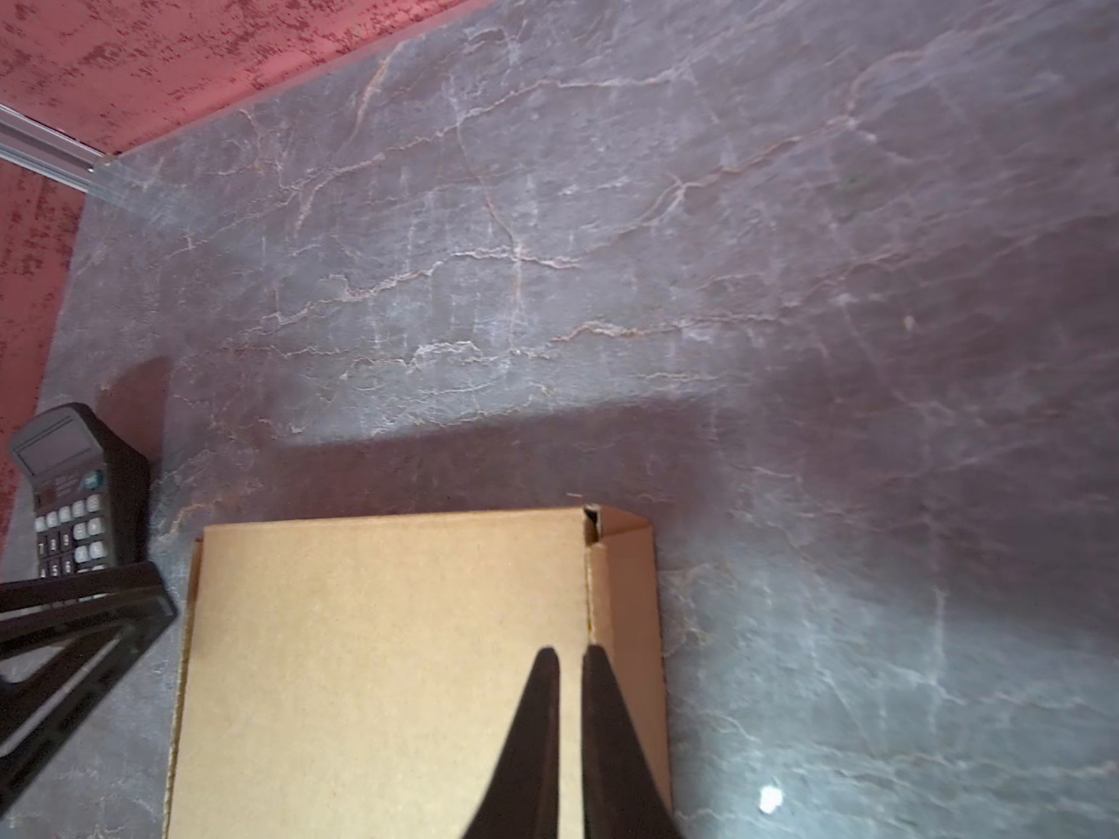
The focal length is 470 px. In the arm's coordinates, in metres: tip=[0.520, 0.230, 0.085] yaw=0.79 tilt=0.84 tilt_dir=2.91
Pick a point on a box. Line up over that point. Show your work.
Box: pixel (372, 630)
Where the gripper would land: (635, 632)
Gap right in the image ≈ -0.088 m
Gap up in the image ≈ -0.005 m
Image right, in the arm's axes = (cos(yaw), sin(yaw)) = (cos(0.79), sin(0.79)) = (0.704, 0.710)
Image up, in the arm's axes = (-sin(yaw), cos(yaw)) = (-0.710, 0.704)
Move = gap right * image right + gap up * image up = -0.088 * (0.704, 0.710) + (-0.005) * (-0.710, 0.704) = (-0.058, -0.066) m
New position = tip + move = (0.520, 0.230) + (-0.058, -0.066) = (0.462, 0.164) m
Distance to move = sqrt((-0.058)^2 + (-0.066)^2) = 0.088 m
Lined up before the move (within 0.02 m)? 0.088 >= 0.02, so no
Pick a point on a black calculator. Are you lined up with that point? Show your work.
Black calculator: pixel (88, 473)
Where the gripper would land: (635, 632)
Gap right in the image ≈ -0.372 m
Gap up in the image ≈ 0.058 m
Image right, in the arm's axes = (cos(yaw), sin(yaw)) = (cos(0.79), sin(0.79)) = (0.704, 0.710)
Image up, in the arm's axes = (-sin(yaw), cos(yaw)) = (-0.710, 0.704)
Move = gap right * image right + gap up * image up = -0.372 * (0.704, 0.710) + 0.058 * (-0.710, 0.704) = (-0.303, -0.223) m
New position = tip + move = (0.520, 0.230) + (-0.303, -0.223) = (0.217, 0.007) m
Distance to move = sqrt((-0.303)^2 + (-0.223)^2) = 0.376 m
Lined up (within 0.02 m)? 0.376 >= 0.02, so no
